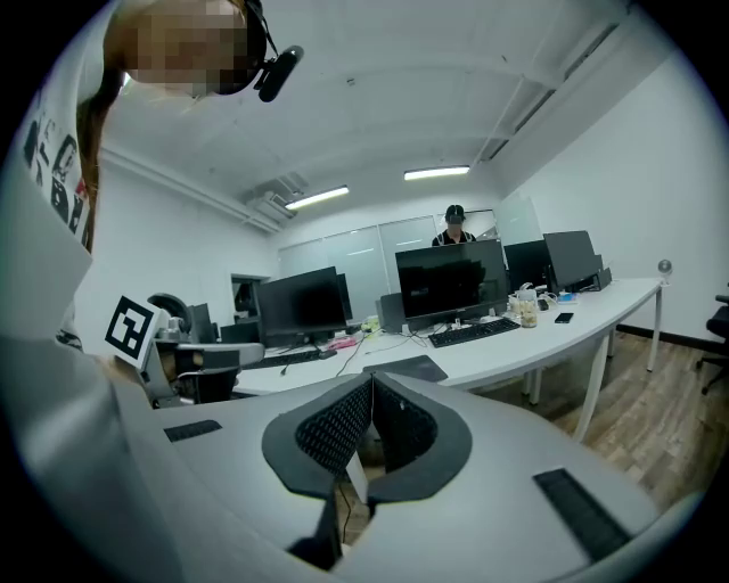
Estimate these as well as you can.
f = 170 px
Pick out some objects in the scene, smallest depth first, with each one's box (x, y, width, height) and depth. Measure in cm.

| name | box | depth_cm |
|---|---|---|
| black keyboard | [428, 318, 93, 30] | 71.1 |
| black keyboard | [243, 350, 77, 20] | 78.8 |
| black computer monitor | [396, 240, 112, 79] | 85.1 |
| pink object | [328, 336, 29, 14] | 93.0 |
| black computer monitor | [259, 268, 87, 68] | 96.2 |
| black computer monitor | [220, 322, 41, 22] | 106.2 |
| black computer monitor | [337, 274, 16, 46] | 130.7 |
| black cap | [445, 205, 21, 19] | 142.8 |

